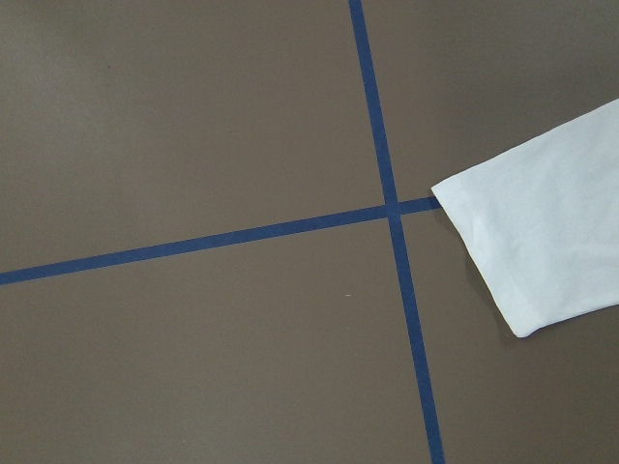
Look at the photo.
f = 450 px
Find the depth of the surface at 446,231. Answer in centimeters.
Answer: 34.3 centimeters
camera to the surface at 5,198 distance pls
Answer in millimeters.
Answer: 374 millimeters
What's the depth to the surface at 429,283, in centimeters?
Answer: 34.2 centimeters
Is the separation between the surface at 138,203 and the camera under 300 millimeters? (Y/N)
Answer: N
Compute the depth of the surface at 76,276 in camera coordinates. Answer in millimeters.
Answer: 366 millimeters
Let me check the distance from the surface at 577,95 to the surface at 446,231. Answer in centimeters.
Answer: 14.2 centimeters
